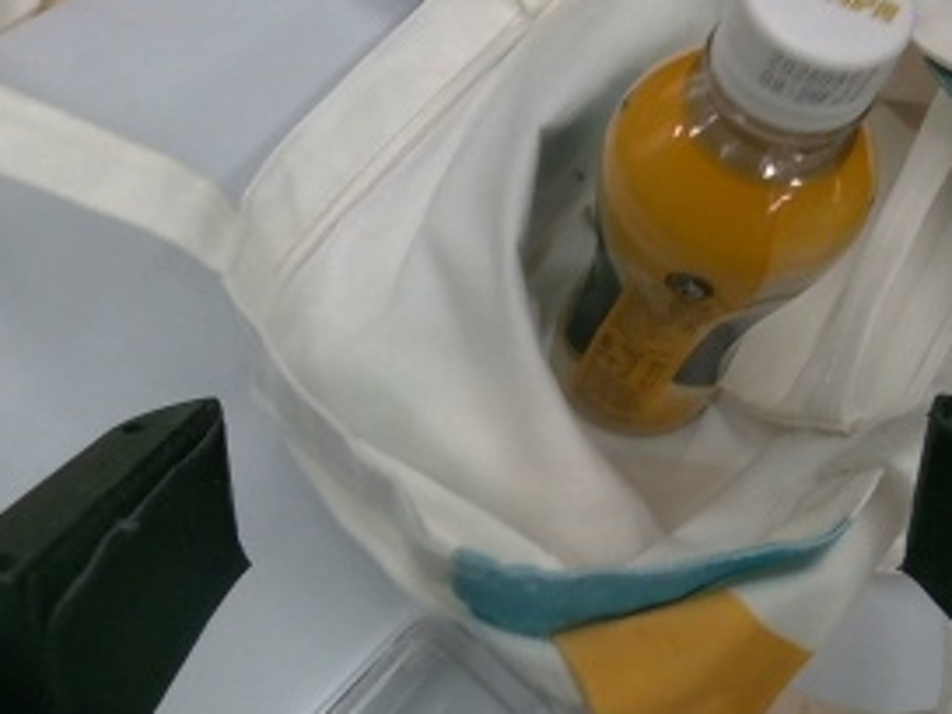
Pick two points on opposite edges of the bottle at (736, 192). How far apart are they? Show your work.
Physical span ≈ 5.5 cm
Opposite edges: (603, 158), (861, 225)
Apparent span = √((861 - 603)² + (225 - 158)²) = 267 px
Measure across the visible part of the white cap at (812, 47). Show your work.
Physical span ≈ 3.1 cm
Opposite edges: (712, 47), (904, 47)
Apparent span = 904 - 712 = 192 px
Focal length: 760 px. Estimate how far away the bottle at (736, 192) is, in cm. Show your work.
Depth = focal length · physical span / apparent span = 760 · 5.5 / 267 = 15.7 cm
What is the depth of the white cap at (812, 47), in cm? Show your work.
Depth = focal length · physical span / apparent span = 760 · 3.1 / 192 = 12.3 cm
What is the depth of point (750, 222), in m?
0.150
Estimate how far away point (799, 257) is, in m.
0.154
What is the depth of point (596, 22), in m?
0.227
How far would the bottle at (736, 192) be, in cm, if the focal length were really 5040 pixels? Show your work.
Depth = focal length · physical span / apparent span = 5040 · 5.5 / 267 = 103.8 cm
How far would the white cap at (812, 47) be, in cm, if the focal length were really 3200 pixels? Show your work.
Depth = focal length · physical span / apparent span = 3200 · 3.1 / 192 = 51.7 cm
